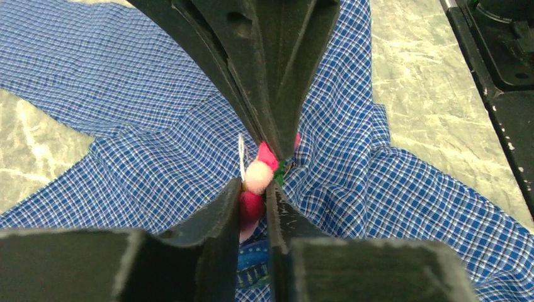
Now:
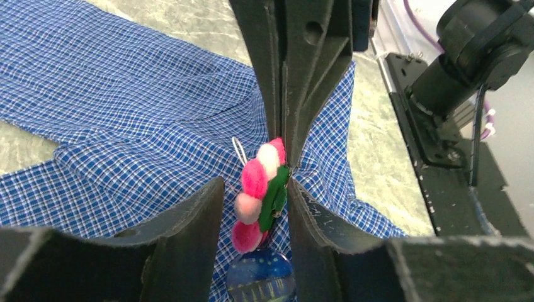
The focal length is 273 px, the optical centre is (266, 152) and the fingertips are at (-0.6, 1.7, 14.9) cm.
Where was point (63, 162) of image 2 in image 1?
[98, 160]
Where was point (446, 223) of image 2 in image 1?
[533, 161]
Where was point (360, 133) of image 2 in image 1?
[404, 69]
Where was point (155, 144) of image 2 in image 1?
[171, 137]
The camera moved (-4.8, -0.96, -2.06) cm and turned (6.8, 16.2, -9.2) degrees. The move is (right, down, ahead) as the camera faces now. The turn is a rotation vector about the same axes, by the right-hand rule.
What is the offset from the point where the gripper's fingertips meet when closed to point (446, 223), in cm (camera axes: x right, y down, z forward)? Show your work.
In image 1: (533, 161)
Lens distortion: small
Without the rotation = (533, 161) rotated by (-6.8, -16.2, 9.2) degrees = (409, 219)
Parallax in x = 409 - 446 = -37 px
Pixels from centre = 409 - 266 = 143 px
Depth = (focal length * move right - pixels from centre * move ahead) / parallax = (273 * (-4.8) - 143 * (-2.06)) / (-37) = (-1310.4 - (-294.58)) / (-37) = -1015.82 / (-37) = 27.5 cm
Right of the camera: about 18.4 cm
Down from the camera: about 7.3 cm
From the fingertips = (right, down, depth) - fingertips = (18.4, 7.3, 27.5) - (-0.6, 1.7, 14.9) = (19.0, 5.6, 12.6) cm
Between the fingers? no
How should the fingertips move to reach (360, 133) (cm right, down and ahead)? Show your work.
In image 1: (404, 69)
Lens distortion: small
Without the rotation = (404, 69) rotated by (-6.8, -16.2, 9.2) degrees = (323, 124)
Parallax in x = 323 - 360 = -37 px
Pixels from centre = 323 - 266 = 57 px
Depth = (focal length * move right - pixels from centre * move ahead) / parallax = (273 * (-4.8) - 57 * (-2.06)) / (-37) = (-1310.4 - (-117.42)) / (-37) = -1192.98 / (-37) = 32.2 cm
Right of the camera = (x - centre x) * depth / focal length = (360 - 266) * 32.2 / 273 = 11.1 cm
Down from the camera = (y - centre y) * depth / focal length = (133 - 152) * 32.2 / 273 = -2.2 cm
From the fingertips = (right, down, depth) - fingertips = (11.1, -2.2, 32.2) - (-0.6, 1.7, 14.9) = (11.7, -3.9, 17.3) cm
Between the fingers? no
